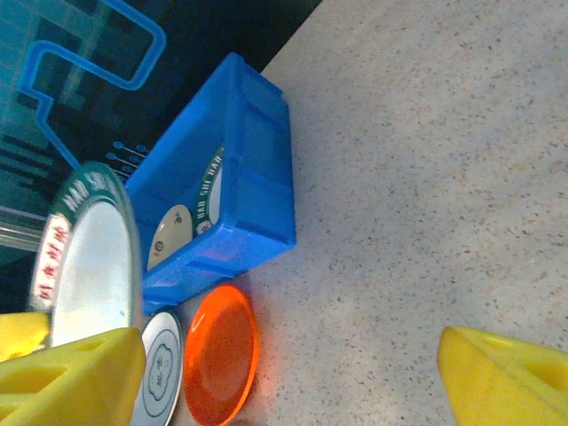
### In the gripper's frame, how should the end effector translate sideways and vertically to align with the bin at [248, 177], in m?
The in-plane displacement from the gripper axis to the bin at [248, 177] amounts to 0.038 m left and 0.044 m down.

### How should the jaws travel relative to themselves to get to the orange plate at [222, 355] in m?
Go 0.075 m left, 0.249 m down and 0.220 m forward.

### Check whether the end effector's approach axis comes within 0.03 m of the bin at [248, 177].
no

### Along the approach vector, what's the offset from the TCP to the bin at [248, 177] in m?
Still 0.252 m.

